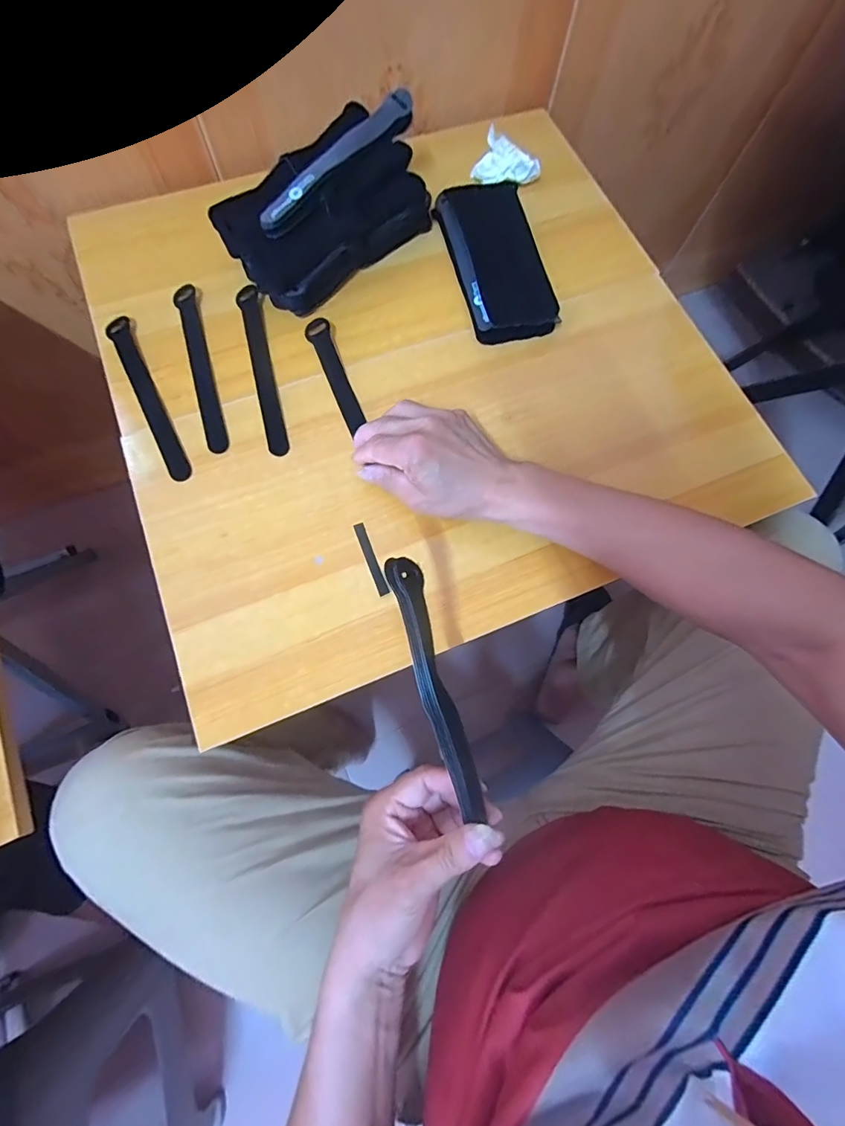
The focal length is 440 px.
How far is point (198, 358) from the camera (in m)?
0.432
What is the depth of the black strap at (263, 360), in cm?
43.7
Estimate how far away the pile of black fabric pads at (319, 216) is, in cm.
44.8
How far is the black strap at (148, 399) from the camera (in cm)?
42.6
